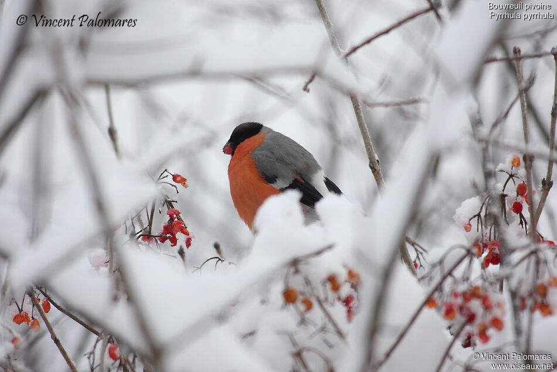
the berry cluster near (472, 313) camera depth (inches) ... 28
approx. length of the twig near (526, 143) (inches) ... 7
camera range to the twig near (526, 143) (inches) ... 31
gripper opening for the berry cluster near (472, 313) (inches) ... 3
